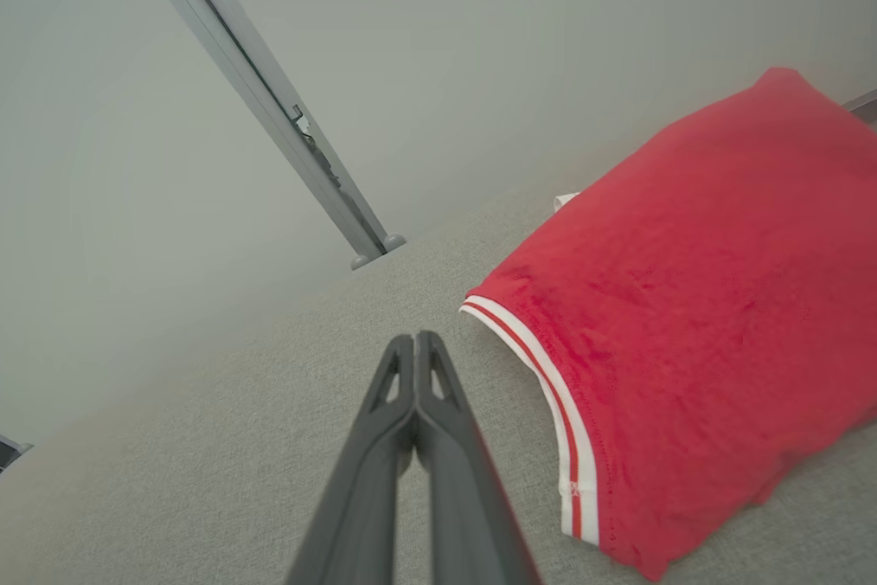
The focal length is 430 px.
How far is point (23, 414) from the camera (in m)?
0.933
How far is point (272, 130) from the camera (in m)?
0.654
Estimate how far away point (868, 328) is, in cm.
15.2
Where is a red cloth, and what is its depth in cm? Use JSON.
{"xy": [724, 306], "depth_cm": 17.5}
